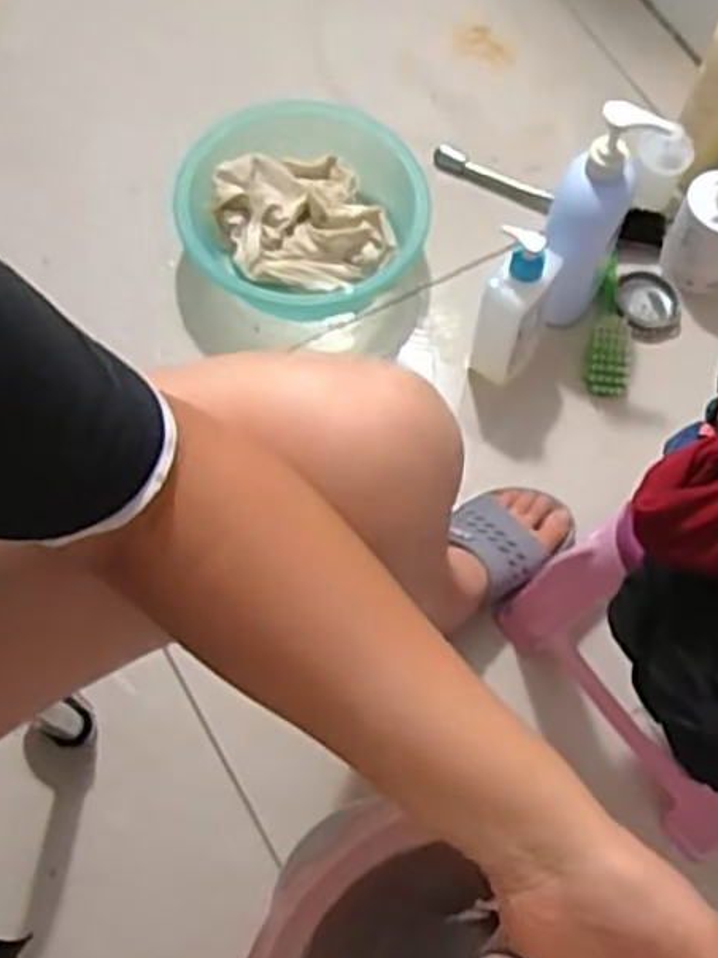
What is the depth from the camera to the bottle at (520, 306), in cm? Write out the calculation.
Edge pixels: (535, 231), (491, 385)
Actual size across the view: about 15.9 cm
Size in the image = sqrt((535 - 491)^2 + (385 - 231)^2) = 160 px
Focal length: about 960 px
Depth = focal length * actual size / size in the image = 960 * 15.9 / 160 = 95.4 cm
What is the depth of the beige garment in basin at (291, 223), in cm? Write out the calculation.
Edge pixels: (214, 224), (390, 224)
Actual size across the view: about 19.4 cm
Size in the image = 390 - 214 = 176 px
Depth = focal length * actual size / size in the image = 960 * 19.4 / 176 = 105.8 cm
